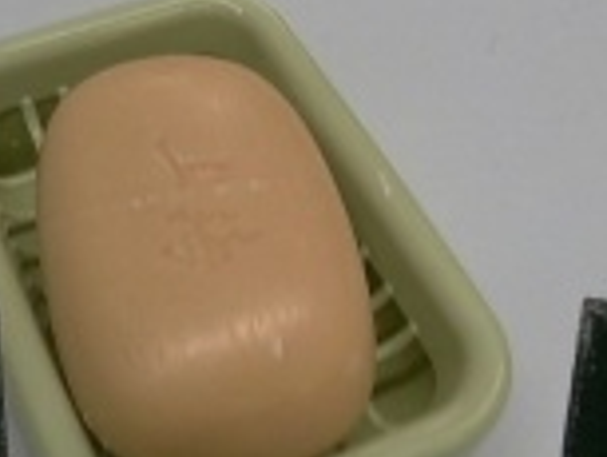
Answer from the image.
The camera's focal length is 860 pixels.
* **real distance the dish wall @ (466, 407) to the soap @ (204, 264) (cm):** 5.2
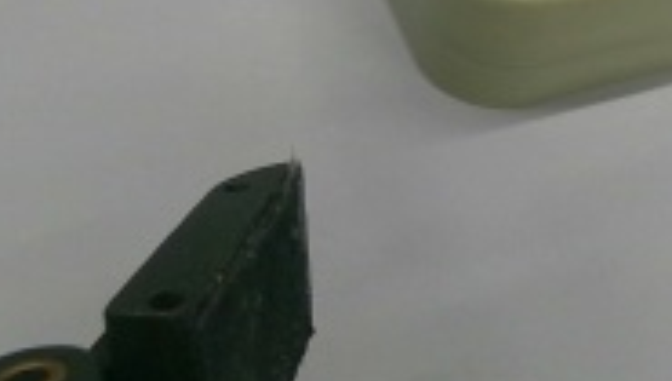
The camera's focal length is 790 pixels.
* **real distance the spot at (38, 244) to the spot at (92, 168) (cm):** 1.9
